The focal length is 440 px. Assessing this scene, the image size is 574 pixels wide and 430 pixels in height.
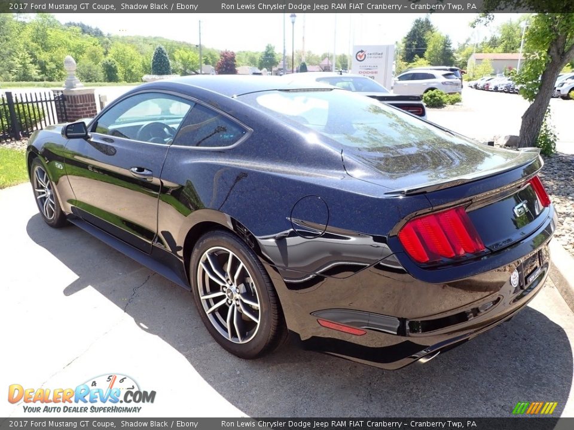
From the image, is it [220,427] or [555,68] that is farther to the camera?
[555,68]

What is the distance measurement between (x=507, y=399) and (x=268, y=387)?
49.6 inches

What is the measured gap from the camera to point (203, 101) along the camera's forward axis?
9.55ft

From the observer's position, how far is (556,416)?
216 cm

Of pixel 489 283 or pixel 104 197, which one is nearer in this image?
pixel 489 283

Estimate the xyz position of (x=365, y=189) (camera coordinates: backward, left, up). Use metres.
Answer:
(-2.04, -0.36, 0.12)

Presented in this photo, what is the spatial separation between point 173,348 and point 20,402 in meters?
0.84

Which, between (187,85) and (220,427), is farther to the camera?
(187,85)

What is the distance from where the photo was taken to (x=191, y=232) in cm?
274

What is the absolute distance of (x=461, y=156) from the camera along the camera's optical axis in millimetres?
2572

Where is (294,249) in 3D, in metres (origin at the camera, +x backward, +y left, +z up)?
(-2.14, -0.04, -0.17)

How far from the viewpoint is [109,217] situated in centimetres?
357

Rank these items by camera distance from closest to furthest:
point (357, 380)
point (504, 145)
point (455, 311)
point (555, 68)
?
point (455, 311) → point (357, 380) → point (555, 68) → point (504, 145)

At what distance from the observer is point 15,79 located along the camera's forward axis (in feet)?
194

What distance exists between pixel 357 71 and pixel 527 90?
1613 cm

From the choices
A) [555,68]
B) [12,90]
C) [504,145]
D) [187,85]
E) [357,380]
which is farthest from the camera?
[12,90]

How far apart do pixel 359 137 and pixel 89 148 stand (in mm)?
2406

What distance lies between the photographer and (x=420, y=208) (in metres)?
1.89

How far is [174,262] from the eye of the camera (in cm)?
296

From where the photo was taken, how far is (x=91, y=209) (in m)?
3.82

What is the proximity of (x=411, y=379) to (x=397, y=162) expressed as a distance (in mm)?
1219

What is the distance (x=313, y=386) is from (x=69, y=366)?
56.9 inches

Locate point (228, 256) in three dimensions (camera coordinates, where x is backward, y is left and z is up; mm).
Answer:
(-2625, 354, -250)
